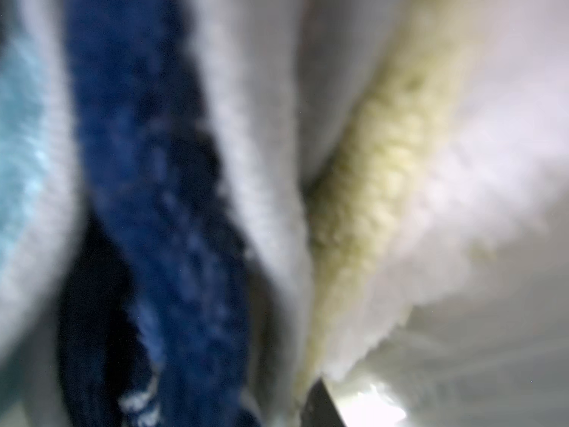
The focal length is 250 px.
Work out how far the spot at pixel <239, 406> is from the camera's viewpoint. Use mm. Reply in plain English.
62mm, roughly.
How far back from the lens is the spot at pixel <255, 337>? Use mm. Reply in plain English.
50mm from the camera.
The spot at pixel <255, 337> from the spot at pixel <239, 406>, distance? Use mm. Reply in plain English.
It comes to 25mm.
So is the spot at pixel <282, 416> further from the camera than 40mm, would you say?
Yes.
